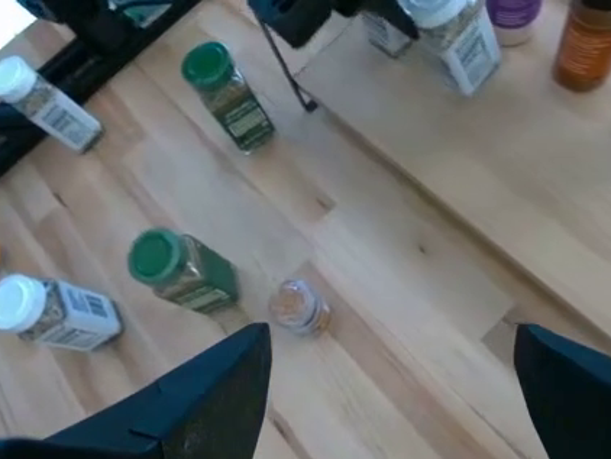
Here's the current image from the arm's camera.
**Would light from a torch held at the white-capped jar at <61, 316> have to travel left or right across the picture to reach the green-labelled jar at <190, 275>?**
right

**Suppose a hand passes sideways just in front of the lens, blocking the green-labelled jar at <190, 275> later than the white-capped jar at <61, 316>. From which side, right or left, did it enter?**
left

